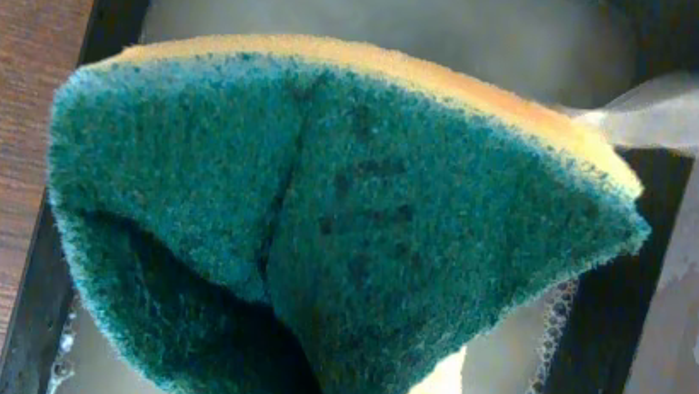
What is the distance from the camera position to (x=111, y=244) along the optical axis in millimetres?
75

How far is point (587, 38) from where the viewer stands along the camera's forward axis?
0.215m

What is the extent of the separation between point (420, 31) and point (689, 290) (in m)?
0.160

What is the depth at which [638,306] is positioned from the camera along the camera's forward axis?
7.29 inches

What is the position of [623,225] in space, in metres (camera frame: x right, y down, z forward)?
(0.035, 0.004, 0.069)

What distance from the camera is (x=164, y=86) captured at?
70 millimetres

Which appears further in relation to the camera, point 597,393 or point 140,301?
point 597,393

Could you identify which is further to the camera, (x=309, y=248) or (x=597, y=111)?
(x=597, y=111)

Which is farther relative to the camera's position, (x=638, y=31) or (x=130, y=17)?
(x=638, y=31)

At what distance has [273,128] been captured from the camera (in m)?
0.073

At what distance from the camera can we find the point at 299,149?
0.074 metres

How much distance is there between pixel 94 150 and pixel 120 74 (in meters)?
0.010

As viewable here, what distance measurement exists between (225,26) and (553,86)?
0.400ft

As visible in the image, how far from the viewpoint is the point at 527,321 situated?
21.4cm

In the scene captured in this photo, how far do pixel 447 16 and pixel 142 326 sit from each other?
164 millimetres

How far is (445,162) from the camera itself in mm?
71

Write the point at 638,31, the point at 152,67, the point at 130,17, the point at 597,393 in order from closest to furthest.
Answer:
the point at 152,67
the point at 130,17
the point at 597,393
the point at 638,31

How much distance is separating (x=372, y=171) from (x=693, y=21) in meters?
0.179

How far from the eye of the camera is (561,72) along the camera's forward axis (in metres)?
0.213

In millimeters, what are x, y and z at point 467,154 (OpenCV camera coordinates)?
(15, -5, 70)

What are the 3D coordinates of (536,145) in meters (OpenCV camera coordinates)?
(0.024, -0.006, 0.070)

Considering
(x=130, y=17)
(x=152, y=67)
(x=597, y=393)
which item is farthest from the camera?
(x=597, y=393)
